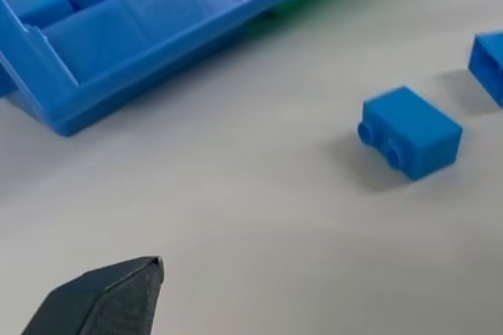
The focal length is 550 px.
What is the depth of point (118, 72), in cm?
19.0
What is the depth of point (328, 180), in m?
0.20
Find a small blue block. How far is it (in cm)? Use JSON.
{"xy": [403, 125], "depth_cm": 19.1}
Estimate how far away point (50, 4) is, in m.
0.19
